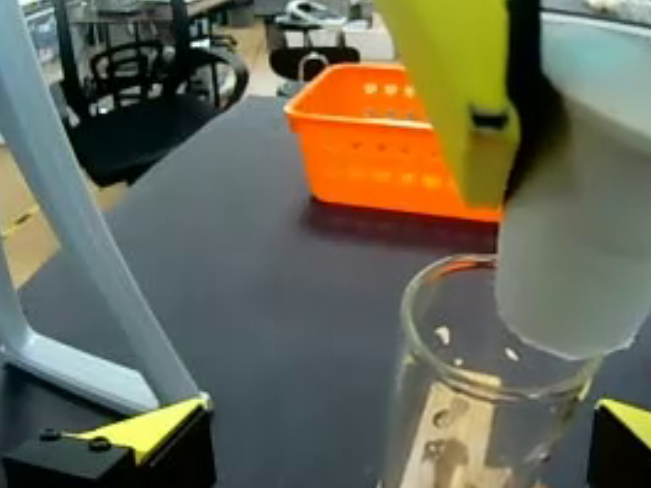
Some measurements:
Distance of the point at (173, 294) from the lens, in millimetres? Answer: 377 mm
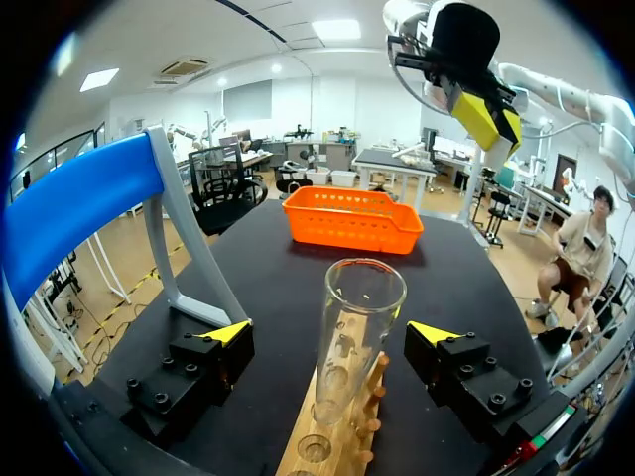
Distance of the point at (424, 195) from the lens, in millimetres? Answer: 3403 mm
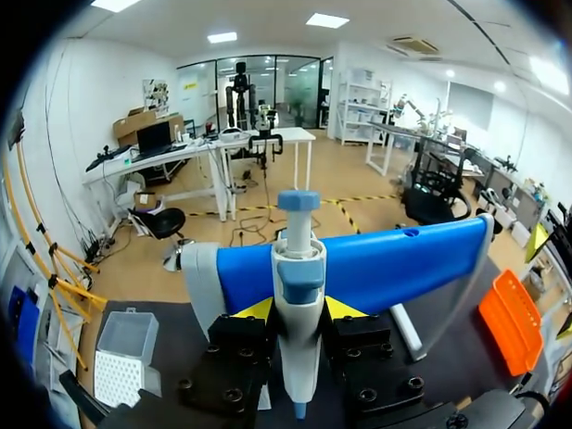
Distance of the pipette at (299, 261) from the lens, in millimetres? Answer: 94 mm
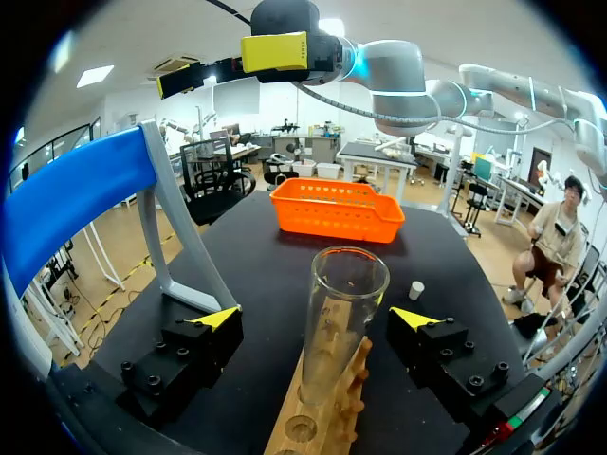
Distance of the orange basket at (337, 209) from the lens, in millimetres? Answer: 398 mm
